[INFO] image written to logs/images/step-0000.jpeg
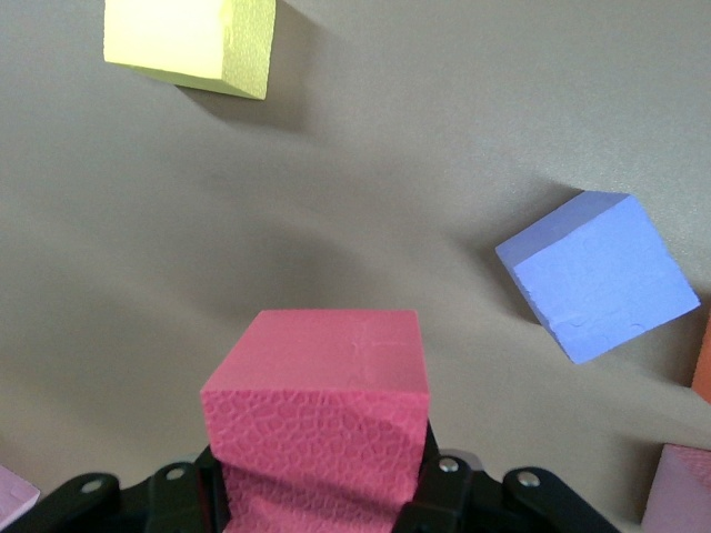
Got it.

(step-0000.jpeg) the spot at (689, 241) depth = 9.3 in
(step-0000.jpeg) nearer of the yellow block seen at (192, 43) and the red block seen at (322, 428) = The red block
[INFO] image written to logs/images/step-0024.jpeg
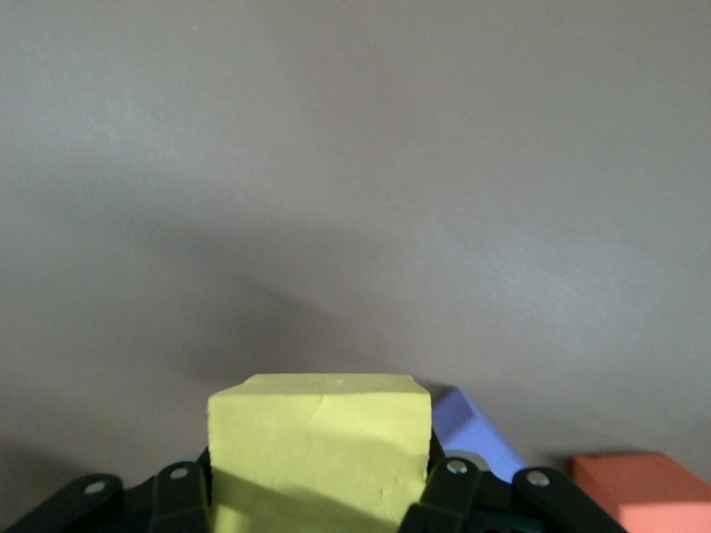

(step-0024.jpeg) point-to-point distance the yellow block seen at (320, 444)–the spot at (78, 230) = 11.5 in
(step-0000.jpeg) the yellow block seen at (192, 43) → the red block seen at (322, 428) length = 7.3 in
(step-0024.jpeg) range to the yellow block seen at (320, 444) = 4.3 in
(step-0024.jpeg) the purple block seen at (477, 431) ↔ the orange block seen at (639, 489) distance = 4.3 in
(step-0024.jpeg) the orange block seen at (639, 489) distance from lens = 10.1 in
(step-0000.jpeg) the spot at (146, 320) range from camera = 12.2 in
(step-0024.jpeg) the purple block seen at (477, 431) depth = 9.5 in
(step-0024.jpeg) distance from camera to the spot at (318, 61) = 11.8 in
